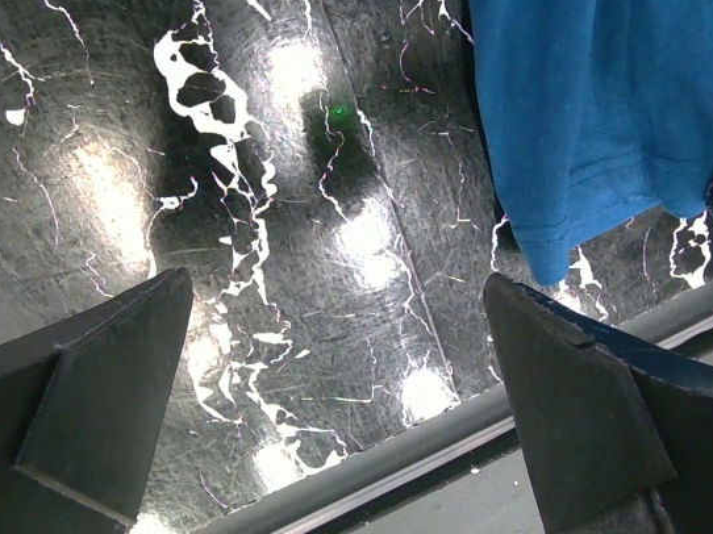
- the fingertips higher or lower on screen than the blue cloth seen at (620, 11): lower
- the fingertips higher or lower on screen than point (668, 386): higher
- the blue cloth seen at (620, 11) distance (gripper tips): 6 inches
